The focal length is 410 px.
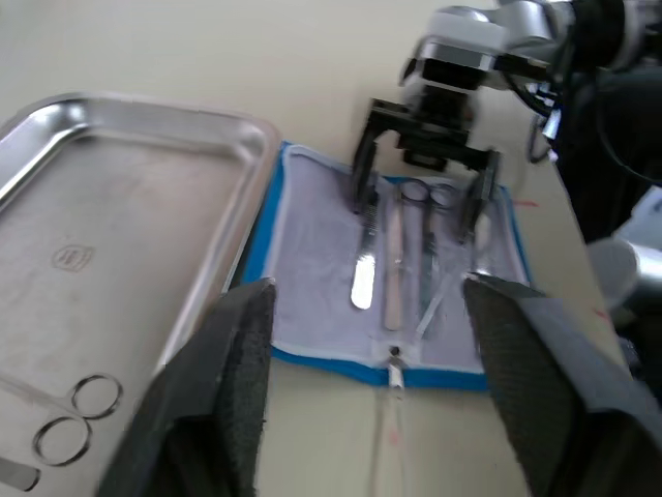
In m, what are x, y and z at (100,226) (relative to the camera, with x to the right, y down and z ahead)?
(-0.151, -0.015, 0.265)

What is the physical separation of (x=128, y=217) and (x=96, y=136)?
0.358 feet

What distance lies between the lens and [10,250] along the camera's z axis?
0.25 m

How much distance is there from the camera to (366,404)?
201 millimetres

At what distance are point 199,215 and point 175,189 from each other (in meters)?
0.03

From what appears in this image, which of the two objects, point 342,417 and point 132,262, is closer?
point 342,417

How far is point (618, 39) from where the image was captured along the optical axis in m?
0.32

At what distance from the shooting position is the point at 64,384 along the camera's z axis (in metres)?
0.20

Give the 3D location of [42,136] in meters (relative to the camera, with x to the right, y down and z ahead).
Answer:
(-0.225, -0.088, 0.313)

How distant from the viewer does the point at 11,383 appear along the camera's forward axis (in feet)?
0.64

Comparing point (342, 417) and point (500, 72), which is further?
point (500, 72)

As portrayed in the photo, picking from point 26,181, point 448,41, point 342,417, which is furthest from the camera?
point 26,181

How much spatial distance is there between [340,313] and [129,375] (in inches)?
4.36

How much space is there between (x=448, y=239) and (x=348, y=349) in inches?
4.39

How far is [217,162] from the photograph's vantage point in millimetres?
311

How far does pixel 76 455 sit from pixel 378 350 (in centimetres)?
14.6

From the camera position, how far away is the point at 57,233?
0.853 ft

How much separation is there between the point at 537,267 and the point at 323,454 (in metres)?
0.18

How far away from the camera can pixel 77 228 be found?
263 mm

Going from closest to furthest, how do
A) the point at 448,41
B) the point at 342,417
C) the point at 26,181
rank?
the point at 342,417 < the point at 448,41 < the point at 26,181

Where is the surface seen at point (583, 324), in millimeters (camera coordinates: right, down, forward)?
(152, 46, 242)

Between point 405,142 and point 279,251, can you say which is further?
point 405,142

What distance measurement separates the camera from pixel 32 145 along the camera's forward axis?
307 mm
